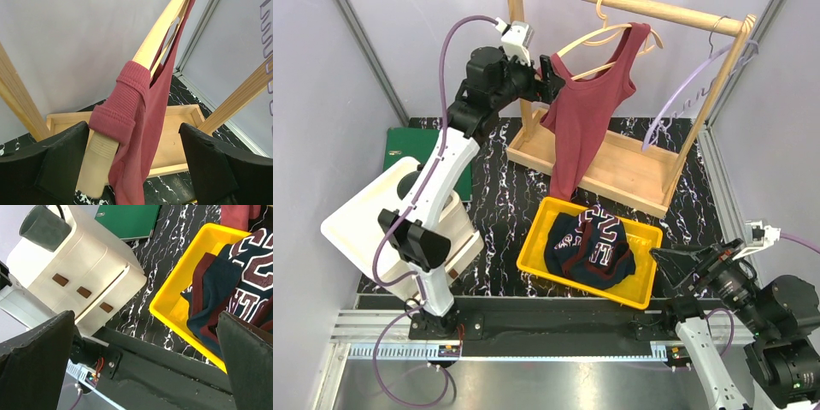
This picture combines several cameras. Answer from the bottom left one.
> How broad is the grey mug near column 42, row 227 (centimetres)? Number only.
10.9
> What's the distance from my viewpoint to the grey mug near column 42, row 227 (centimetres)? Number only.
56.1
